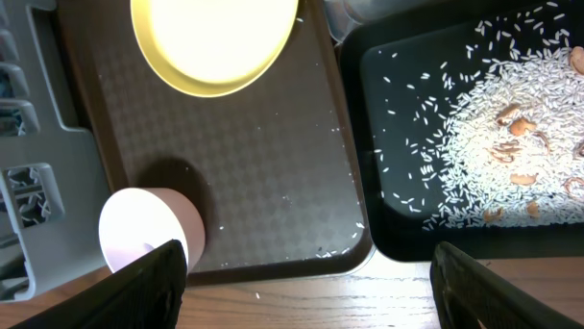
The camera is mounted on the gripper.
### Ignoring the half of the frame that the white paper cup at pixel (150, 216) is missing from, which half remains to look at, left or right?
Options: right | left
left

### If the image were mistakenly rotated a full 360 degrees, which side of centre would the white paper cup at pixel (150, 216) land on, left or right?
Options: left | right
left

